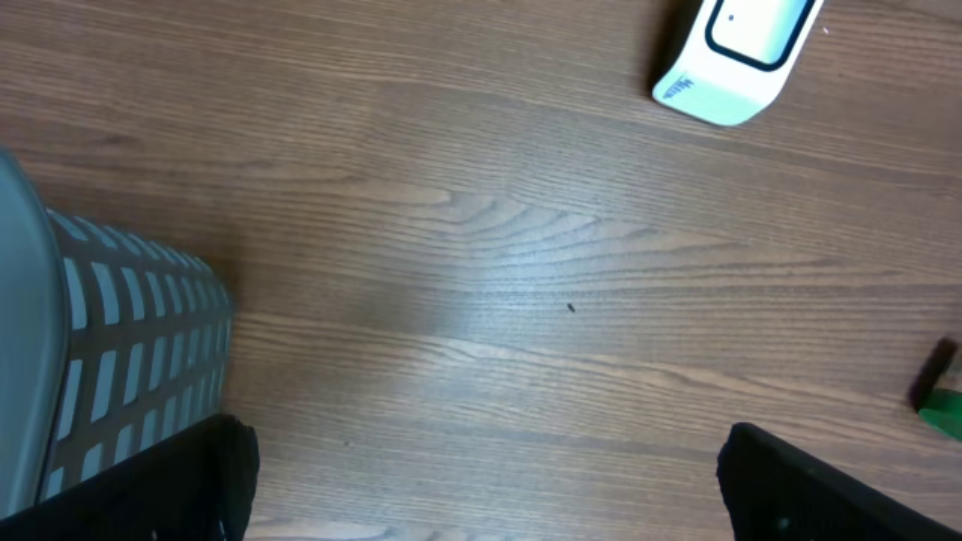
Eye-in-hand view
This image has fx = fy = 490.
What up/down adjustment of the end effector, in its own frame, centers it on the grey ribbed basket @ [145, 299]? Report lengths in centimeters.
3.5 down
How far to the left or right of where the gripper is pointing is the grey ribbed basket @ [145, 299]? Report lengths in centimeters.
15.3 left
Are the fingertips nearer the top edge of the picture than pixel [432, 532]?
yes
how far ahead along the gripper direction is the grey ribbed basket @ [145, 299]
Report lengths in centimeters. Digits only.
12.0
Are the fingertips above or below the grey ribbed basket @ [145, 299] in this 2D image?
below
